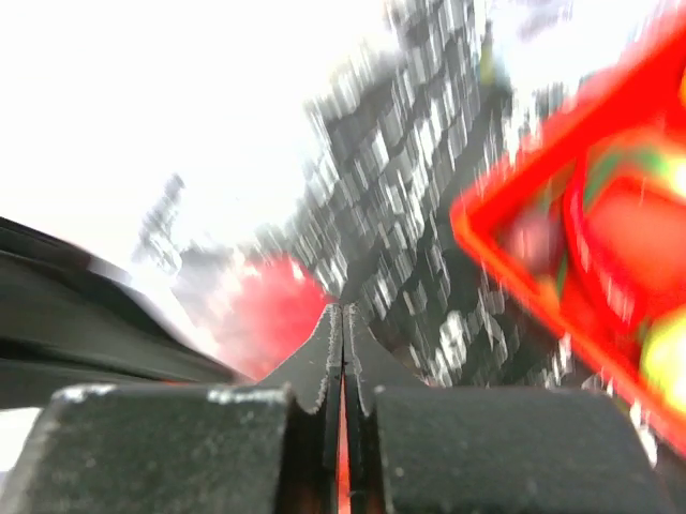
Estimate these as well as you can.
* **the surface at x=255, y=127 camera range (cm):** 60.8
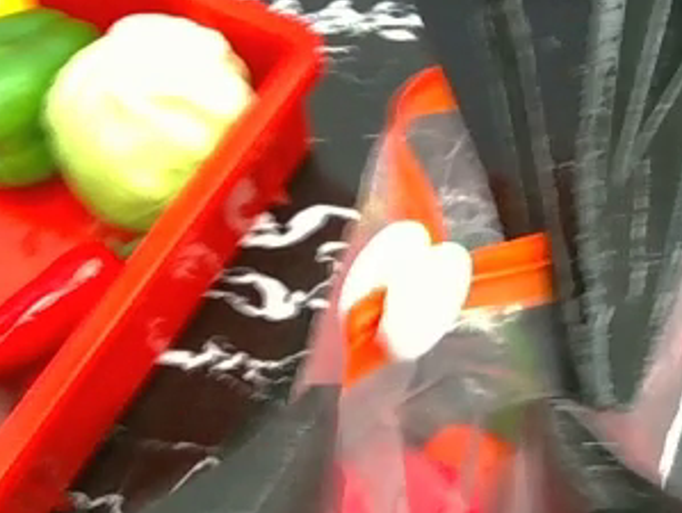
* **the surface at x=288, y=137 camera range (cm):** 44.3
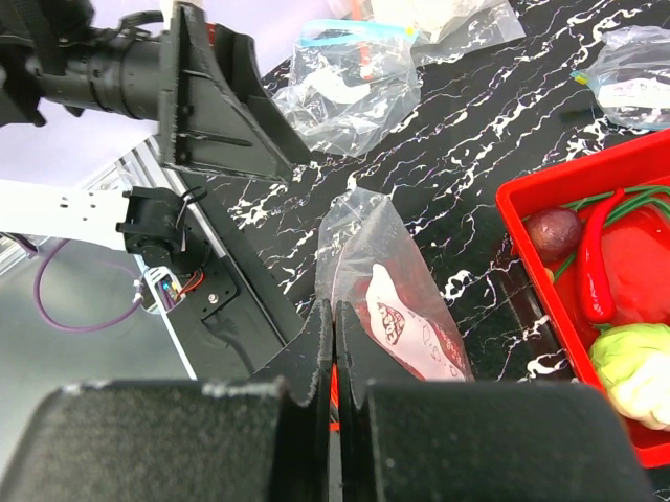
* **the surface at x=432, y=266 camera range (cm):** 52.4
